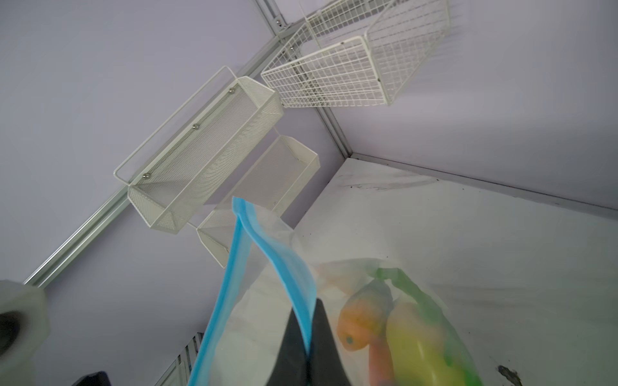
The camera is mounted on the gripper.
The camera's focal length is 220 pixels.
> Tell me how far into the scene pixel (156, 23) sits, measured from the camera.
I'd estimate 42.7 cm.
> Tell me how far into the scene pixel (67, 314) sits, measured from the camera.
I'd estimate 46.3 cm.
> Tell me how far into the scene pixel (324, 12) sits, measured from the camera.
I'd estimate 40.7 cm.
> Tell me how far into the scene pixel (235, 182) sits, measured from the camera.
I'd estimate 57.7 cm.
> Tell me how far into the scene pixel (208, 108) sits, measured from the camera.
I'd estimate 49.3 cm.
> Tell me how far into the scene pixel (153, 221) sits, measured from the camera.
I'd estimate 38.6 cm.
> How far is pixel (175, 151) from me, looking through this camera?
Its depth is about 47.8 cm.
